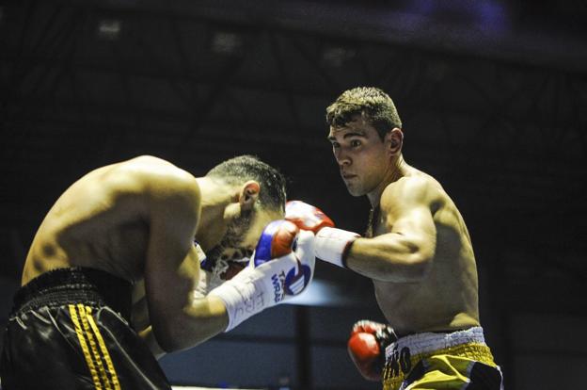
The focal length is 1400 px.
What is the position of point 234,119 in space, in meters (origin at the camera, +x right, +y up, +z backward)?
(-0.71, 0.91, -16.90)

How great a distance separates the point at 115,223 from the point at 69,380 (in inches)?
19.4

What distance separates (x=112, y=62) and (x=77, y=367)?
1182cm

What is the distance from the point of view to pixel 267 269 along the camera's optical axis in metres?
4.20

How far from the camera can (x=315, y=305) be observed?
2140cm

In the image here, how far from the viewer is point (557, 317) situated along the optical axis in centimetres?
2280

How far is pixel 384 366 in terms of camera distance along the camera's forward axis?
5271 millimetres

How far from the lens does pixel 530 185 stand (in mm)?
20181

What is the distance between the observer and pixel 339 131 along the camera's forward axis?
5308 mm

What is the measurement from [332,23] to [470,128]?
7398 mm

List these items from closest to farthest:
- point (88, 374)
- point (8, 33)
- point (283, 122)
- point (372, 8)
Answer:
point (88, 374)
point (372, 8)
point (8, 33)
point (283, 122)

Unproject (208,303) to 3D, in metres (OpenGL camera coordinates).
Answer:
(-0.24, -0.30, -3.90)

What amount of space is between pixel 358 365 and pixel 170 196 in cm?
222

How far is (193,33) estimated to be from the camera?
49.5 ft

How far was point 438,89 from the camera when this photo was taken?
16.5 m

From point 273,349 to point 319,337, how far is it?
1.02m

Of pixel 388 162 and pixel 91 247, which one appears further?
pixel 388 162

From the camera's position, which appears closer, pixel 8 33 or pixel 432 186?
pixel 432 186

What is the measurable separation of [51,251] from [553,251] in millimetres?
19720

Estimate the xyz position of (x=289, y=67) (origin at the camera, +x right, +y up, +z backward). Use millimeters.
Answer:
(-48, 1460, -16090)

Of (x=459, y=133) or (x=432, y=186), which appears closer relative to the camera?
(x=432, y=186)

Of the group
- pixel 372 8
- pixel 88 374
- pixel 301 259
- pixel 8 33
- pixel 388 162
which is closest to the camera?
pixel 88 374

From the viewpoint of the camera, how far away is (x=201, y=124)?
16.7 metres
